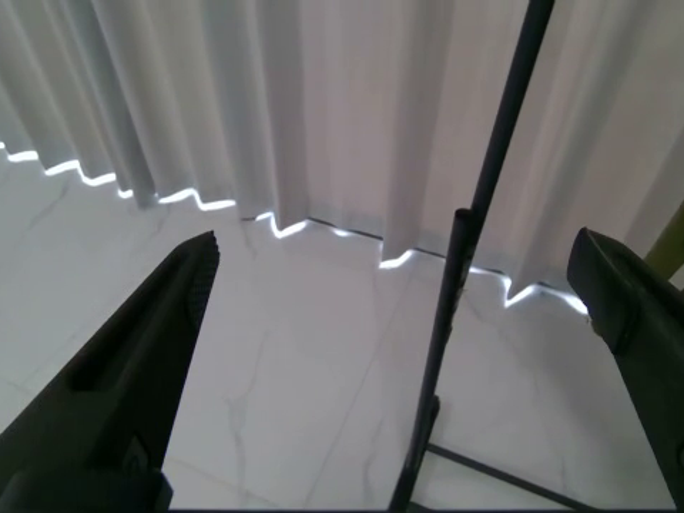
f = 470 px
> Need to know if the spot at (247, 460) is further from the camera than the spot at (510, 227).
no
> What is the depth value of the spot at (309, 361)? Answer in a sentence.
Relative to the camera, the spot at (309, 361) sits at a depth of 1.27 meters.
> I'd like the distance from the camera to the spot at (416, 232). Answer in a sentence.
The distance from the camera to the spot at (416, 232) is 1.51 meters.
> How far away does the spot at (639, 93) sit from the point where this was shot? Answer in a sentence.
The spot at (639, 93) has a depth from the camera of 0.99 meters.
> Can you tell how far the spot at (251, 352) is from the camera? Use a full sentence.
The distance from the camera to the spot at (251, 352) comes out to 1.29 meters.
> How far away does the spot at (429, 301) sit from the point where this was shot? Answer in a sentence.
Seen from the camera, the spot at (429, 301) lies at a depth of 1.41 meters.
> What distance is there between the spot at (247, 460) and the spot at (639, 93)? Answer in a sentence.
The segment joining the spot at (247, 460) and the spot at (639, 93) has a length of 1.21 meters.
